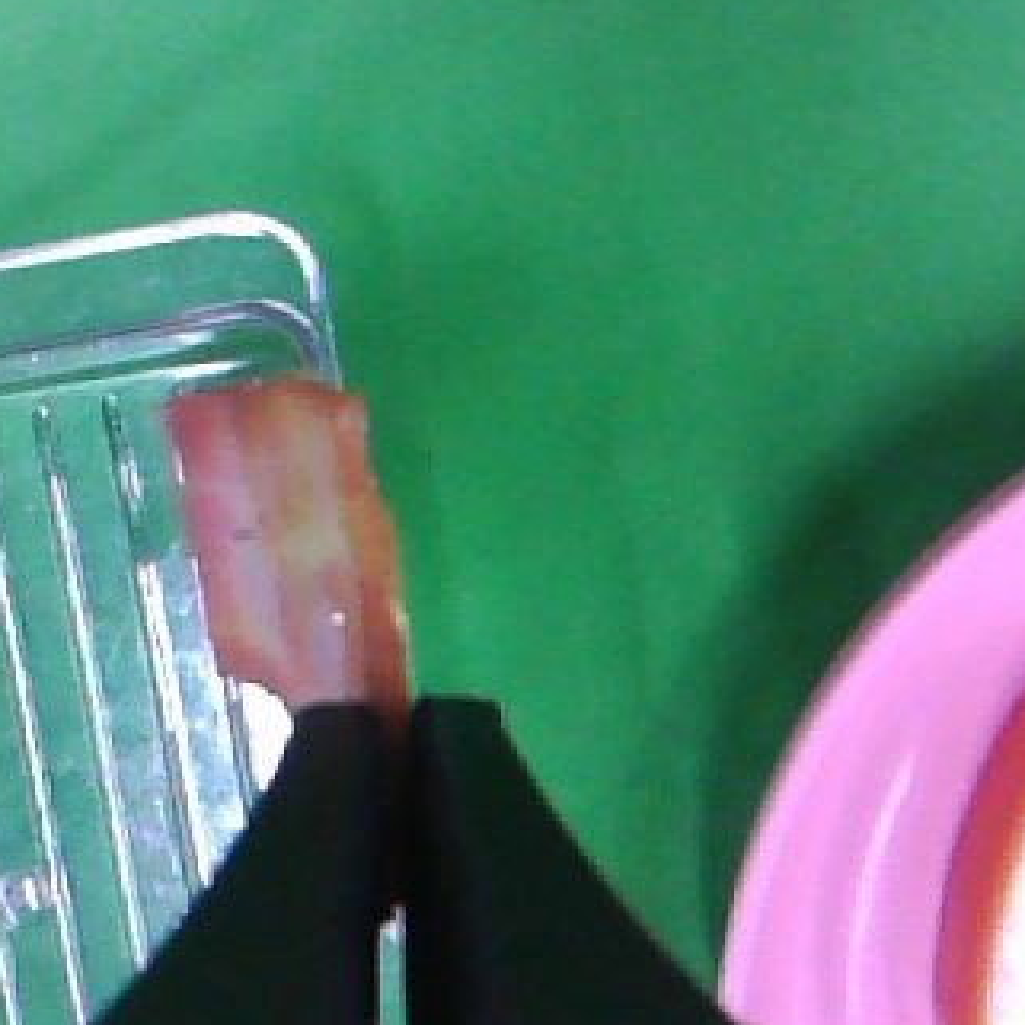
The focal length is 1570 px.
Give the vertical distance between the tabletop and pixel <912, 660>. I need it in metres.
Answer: 0.019 m
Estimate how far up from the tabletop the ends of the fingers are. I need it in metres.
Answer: 0.123 m
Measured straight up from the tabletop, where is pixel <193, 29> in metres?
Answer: 0.000 m
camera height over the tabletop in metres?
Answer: 0.239 m
